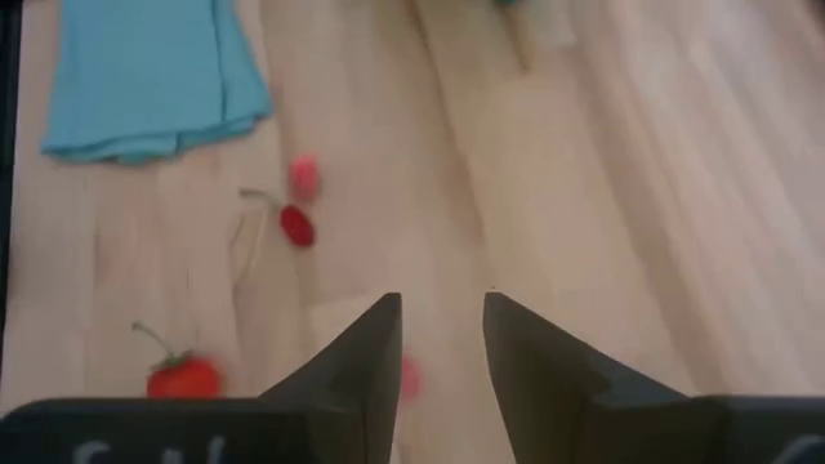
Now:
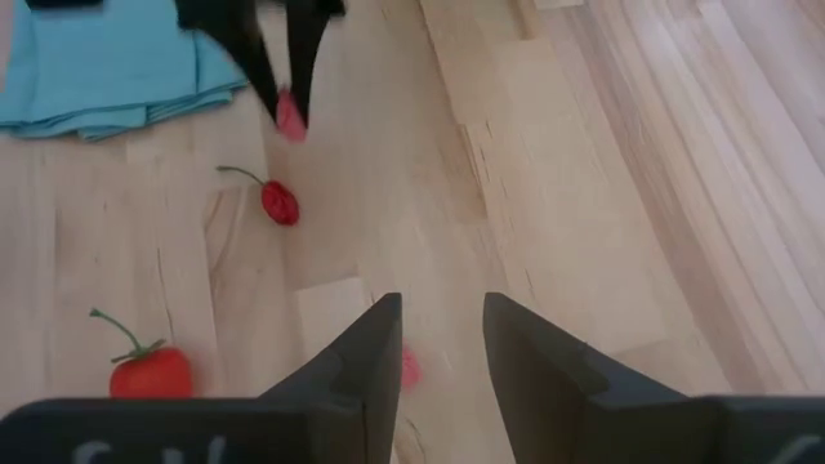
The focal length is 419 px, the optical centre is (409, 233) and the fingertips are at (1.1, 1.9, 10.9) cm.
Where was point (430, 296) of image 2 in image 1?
[432, 308]
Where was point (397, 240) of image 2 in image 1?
[403, 259]
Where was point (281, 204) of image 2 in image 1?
[299, 226]
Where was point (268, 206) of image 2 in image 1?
[287, 228]
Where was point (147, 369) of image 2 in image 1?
[180, 376]
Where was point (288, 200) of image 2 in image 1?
[305, 223]
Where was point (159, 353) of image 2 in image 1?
[189, 362]
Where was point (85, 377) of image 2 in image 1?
[121, 381]
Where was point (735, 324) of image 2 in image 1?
[706, 334]
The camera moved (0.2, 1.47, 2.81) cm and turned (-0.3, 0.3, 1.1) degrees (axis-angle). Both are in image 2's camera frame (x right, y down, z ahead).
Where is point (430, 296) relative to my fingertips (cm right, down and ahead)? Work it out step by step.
Match in image 1: (432, 308)
Lens distortion: small
Without the rotation = (432, 308) rotated by (0.3, -0.3, -1.1) degrees = (431, 305)
Shift in y = 305 - 296 = 9 px, too small to triangulate
Estimated depth ≈ 26.8 cm
Right of the camera = (x - centre x) · depth / focal length = (430 - 409) · 26.8 / 419 = 1.3 cm
Down from the camera = (y - centre y) · depth / focal length = (296 - 233) · 26.8 / 419 = 4.0 cm
From the fingertips = (right, down, depth) - fingertips = (1.3, 4.0, 26.8) - (1.1, 1.9, 10.9) = (0.2, 2.1, 15.9) cm
Would closing now pinch that exact spot? no
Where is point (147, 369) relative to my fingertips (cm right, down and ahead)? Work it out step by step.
Match in image 1: (180, 376)
Lens distortion: small
Without the rotation = (180, 376) rotated by (0.3, -0.3, -1.1) degrees = (180, 378)
Shift in x = 180 - 147 = 33 px
Pixels from centre = 180 - 409 = -229 px
Depth = (focal length · move right - pixels from centre · move ahead) / shift = (419 · 0.2 - (-229) · 2.81) / 33 = (83.8 - (-643.49)) / 33 = 727.29 / 33 = 22.0 cm
Right of the camera ≈ -14.0 cm
Down from the camera ≈ 7.2 cm
From the fingertips = (right, down, depth) - fingertips = (-14.0, 7.2, 22.0) - (1.1, 1.9, 10.9) = (-15.1, 5.3, 11.1) cm
Would closing now pinch that exact spot? no
